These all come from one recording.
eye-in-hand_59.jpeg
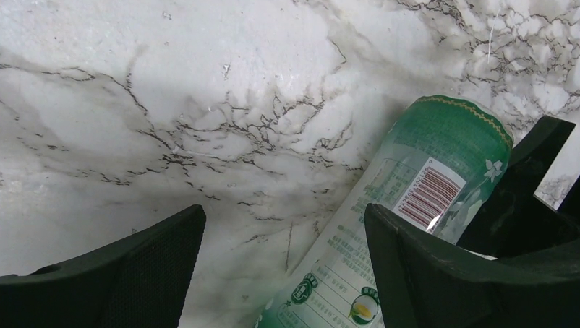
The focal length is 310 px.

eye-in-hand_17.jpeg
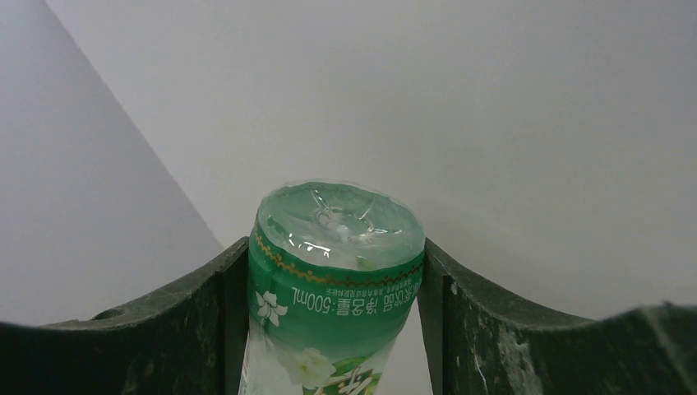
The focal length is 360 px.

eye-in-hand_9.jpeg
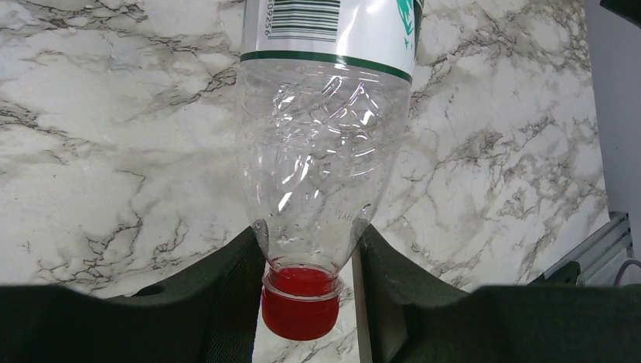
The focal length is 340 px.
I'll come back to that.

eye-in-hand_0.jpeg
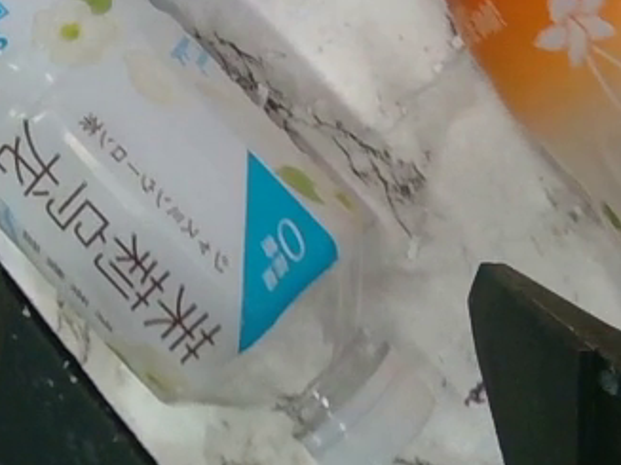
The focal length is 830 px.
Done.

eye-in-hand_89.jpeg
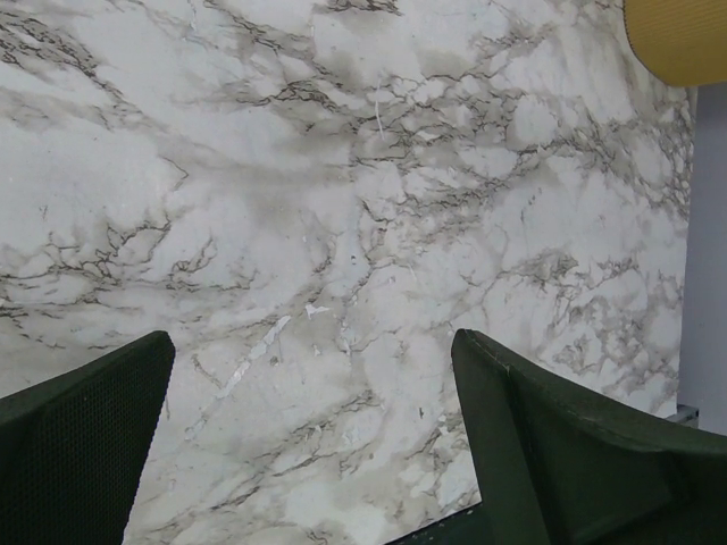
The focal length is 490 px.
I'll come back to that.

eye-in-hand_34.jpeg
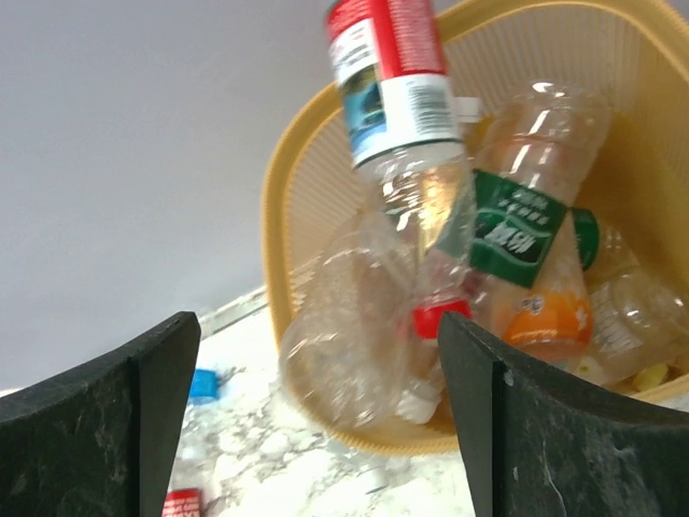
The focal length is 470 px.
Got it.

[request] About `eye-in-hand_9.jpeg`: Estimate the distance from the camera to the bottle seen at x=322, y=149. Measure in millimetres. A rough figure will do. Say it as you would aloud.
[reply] one hundred millimetres
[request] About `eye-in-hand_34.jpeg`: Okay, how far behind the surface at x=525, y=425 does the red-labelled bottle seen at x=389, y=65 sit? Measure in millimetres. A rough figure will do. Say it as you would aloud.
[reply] one hundred sixty-one millimetres
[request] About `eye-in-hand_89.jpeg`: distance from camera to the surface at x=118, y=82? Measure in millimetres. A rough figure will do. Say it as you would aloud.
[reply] two hundred twenty-six millimetres
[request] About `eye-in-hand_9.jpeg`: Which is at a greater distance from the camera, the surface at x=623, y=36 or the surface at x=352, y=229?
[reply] the surface at x=623, y=36
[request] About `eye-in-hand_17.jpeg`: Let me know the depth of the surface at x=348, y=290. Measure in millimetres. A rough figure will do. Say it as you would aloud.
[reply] one hundred four millimetres
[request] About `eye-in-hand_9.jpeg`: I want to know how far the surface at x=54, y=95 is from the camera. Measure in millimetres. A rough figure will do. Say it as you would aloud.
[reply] one hundred ninety-two millimetres
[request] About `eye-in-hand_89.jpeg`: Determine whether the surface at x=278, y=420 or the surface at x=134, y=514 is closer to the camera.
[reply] the surface at x=134, y=514
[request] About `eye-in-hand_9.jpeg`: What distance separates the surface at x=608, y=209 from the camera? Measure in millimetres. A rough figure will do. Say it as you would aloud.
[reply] six hundred twenty-six millimetres
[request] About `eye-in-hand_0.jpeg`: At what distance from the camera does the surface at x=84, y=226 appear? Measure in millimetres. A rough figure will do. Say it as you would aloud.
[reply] one hundred sixty-six millimetres
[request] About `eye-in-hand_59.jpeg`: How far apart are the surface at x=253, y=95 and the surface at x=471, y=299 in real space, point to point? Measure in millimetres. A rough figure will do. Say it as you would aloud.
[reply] one hundred twenty-four millimetres
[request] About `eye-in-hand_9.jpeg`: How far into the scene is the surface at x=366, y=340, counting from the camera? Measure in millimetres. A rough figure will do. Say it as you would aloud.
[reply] ninety-five millimetres
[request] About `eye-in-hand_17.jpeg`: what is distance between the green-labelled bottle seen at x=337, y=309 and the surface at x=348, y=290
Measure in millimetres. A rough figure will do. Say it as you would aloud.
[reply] seven millimetres
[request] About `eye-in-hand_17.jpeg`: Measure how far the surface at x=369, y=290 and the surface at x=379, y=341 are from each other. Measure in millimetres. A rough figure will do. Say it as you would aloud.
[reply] twenty-three millimetres
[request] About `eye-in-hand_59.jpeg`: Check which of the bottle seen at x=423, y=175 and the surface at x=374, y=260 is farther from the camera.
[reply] the bottle seen at x=423, y=175
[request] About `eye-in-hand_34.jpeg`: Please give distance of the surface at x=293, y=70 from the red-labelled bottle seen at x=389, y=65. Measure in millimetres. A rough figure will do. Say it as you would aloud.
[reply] one hundred eighty-five millimetres
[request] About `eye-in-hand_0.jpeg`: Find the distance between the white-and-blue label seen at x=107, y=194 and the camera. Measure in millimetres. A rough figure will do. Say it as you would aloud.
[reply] one hundred sixty-three millimetres
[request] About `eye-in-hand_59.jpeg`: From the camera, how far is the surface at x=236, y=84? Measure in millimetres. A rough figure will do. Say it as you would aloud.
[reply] one hundred forty-nine millimetres
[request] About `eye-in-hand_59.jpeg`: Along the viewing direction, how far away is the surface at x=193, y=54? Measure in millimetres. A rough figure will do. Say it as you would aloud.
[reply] one hundred thirty-eight millimetres
